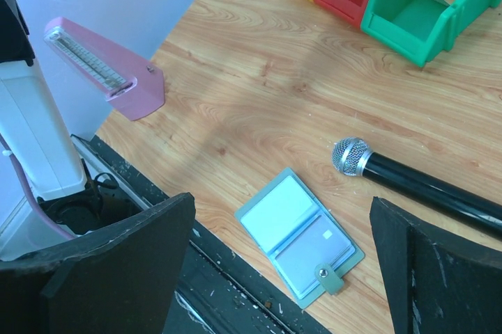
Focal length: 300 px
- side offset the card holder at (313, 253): Right 3 cm.
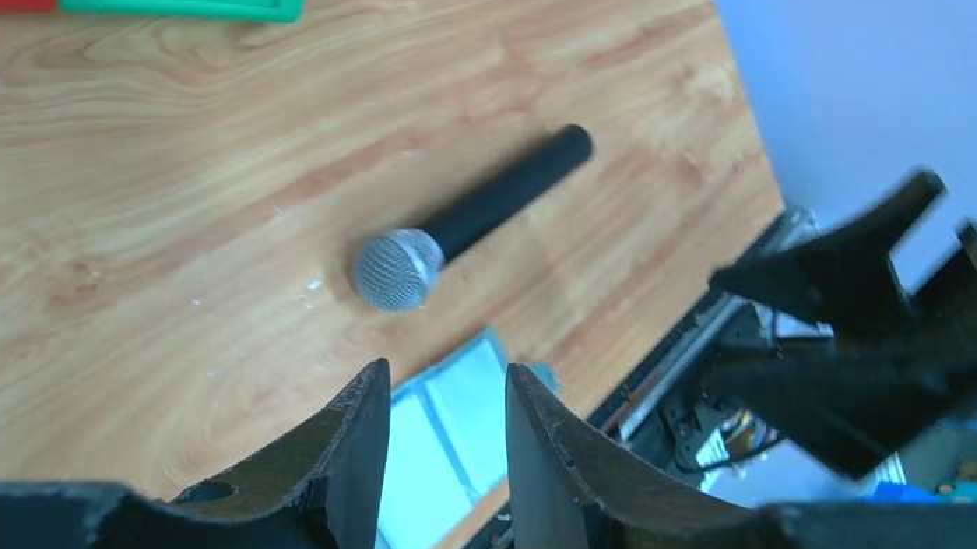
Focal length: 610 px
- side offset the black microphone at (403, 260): Left 3 cm.
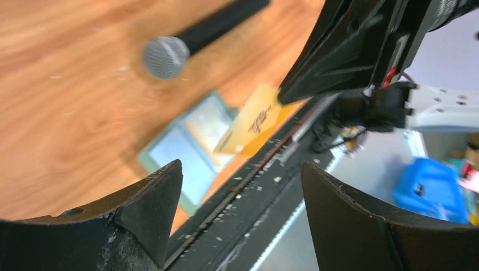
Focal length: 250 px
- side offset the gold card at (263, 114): Right 2 cm.
